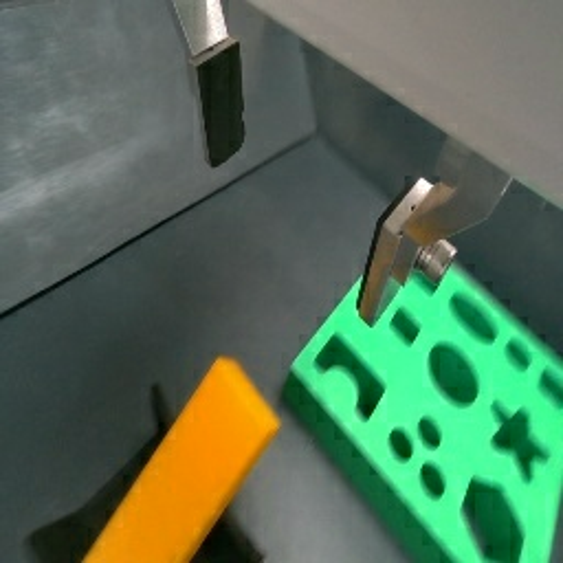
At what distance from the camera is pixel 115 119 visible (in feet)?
1.293

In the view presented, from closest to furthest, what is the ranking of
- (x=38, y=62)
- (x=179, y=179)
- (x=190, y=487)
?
(x=190, y=487) < (x=38, y=62) < (x=179, y=179)

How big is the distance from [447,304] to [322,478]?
0.674 ft

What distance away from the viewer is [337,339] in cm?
34.5

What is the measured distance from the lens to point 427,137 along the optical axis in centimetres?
48.7

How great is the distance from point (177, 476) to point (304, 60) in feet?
1.740

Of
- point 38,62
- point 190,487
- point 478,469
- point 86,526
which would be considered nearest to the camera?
point 190,487

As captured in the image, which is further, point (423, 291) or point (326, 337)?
point (423, 291)

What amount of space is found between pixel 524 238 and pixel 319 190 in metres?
0.276

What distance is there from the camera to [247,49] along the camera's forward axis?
0.508m

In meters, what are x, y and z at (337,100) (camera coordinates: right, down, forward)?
(0.101, -0.221, 0.556)

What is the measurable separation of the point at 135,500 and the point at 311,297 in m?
0.258

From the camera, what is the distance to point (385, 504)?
29.7 cm

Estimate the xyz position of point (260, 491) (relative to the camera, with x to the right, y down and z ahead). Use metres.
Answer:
(-0.013, 0.141, 0.305)

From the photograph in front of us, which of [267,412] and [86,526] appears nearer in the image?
[267,412]

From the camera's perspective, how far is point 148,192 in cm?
41.6

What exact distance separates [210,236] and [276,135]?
184mm

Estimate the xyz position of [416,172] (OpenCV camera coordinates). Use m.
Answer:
(0.211, -0.121, 0.508)

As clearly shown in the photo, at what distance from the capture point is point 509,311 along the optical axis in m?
0.467

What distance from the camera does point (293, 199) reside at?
19.87 inches

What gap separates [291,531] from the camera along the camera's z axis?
0.965 feet

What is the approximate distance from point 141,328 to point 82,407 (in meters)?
0.078
